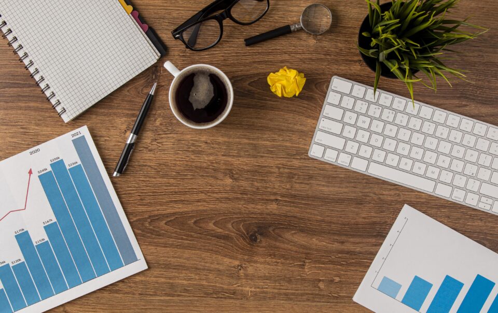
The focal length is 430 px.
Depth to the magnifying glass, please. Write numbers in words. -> fifty-eight centimetres
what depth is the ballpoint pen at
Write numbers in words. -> fifty-eight centimetres
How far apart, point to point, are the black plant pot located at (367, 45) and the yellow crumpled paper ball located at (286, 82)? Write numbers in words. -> twelve centimetres
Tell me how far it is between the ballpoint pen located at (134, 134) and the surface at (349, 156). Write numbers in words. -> twenty-nine centimetres
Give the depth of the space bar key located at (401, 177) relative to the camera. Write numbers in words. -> fifty-eight centimetres
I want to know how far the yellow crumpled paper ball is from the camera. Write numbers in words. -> fifty-five centimetres
